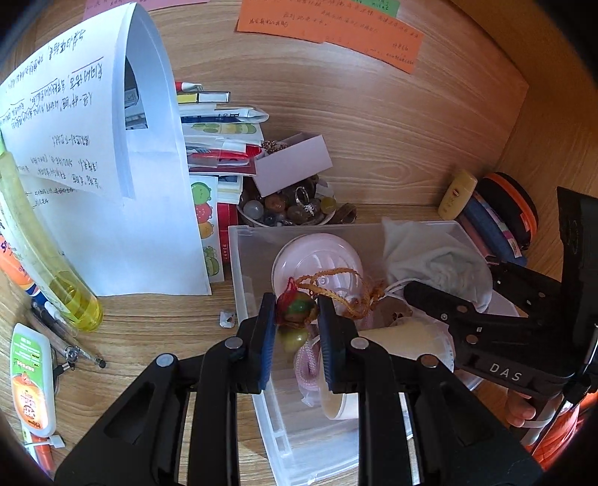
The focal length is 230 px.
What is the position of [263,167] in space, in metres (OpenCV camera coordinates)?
(-0.031, -0.064, 0.188)

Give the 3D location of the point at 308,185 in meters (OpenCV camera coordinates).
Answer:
(0.009, -0.059, 0.235)

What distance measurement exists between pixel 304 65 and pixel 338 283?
8.36 inches

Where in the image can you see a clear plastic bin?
(239, 276)

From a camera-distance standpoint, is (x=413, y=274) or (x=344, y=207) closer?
(x=413, y=274)

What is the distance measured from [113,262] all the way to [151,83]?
0.487 feet

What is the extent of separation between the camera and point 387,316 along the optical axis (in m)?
0.213

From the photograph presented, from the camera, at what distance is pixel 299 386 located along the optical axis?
14.4 centimetres

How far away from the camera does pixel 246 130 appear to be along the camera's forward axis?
0.137 meters

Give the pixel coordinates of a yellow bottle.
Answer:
[48,261]

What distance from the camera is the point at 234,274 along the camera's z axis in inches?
5.12

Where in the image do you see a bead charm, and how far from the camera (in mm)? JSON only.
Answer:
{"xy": [297, 307], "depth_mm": 111}

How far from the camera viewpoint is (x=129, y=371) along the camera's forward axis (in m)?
0.129

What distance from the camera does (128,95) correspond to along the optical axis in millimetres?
64

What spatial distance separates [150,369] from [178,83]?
0.720 feet

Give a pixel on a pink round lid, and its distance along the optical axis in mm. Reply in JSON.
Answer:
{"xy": [317, 258], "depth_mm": 143}

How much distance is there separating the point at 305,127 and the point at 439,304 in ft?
0.731

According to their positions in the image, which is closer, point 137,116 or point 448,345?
point 137,116

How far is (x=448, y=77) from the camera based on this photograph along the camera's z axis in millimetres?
206

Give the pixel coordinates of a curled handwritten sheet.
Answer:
(74, 123)

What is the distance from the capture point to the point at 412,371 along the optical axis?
0.210ft

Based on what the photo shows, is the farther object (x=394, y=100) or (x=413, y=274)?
(x=394, y=100)
